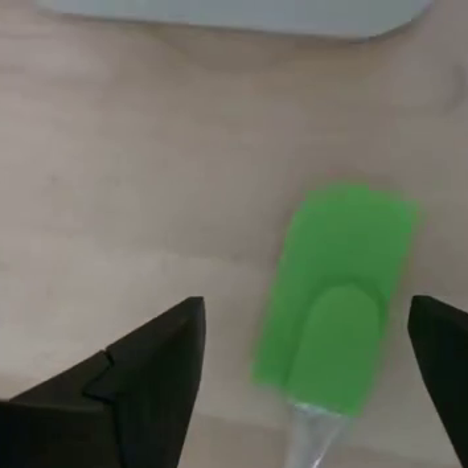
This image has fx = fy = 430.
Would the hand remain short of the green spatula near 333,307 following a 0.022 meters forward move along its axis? no
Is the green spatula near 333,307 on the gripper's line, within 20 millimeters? yes
